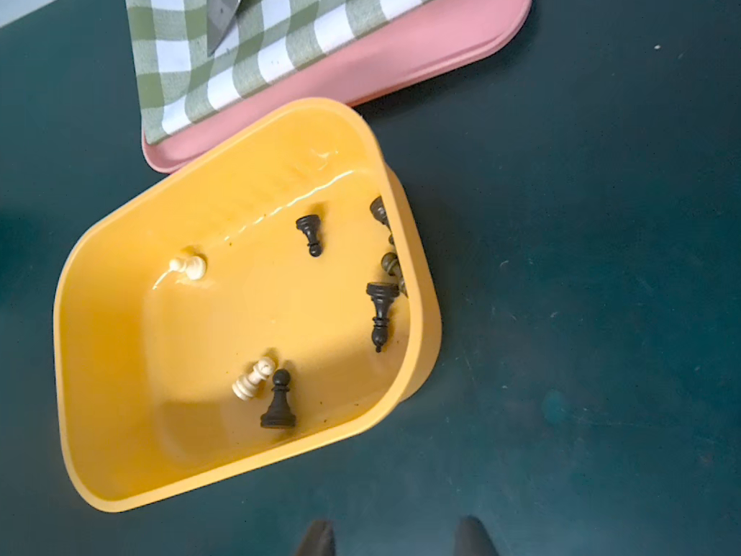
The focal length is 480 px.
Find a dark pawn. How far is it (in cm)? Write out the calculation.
Location: (381, 293)
Endpoints: (382, 284), (382, 347)
Apparent size = 347 - 284 = 63 px
Real size ~ 3.5 cm
Depth = focal length * real size / apparent size = 480 * 3.5 / 63 = 26.7 cm
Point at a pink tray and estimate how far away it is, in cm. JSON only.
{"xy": [458, 29], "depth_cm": 29.7}
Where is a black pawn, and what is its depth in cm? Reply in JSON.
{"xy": [280, 416], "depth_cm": 29.3}
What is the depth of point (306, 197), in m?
0.330
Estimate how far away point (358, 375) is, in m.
0.289
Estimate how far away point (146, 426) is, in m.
0.337
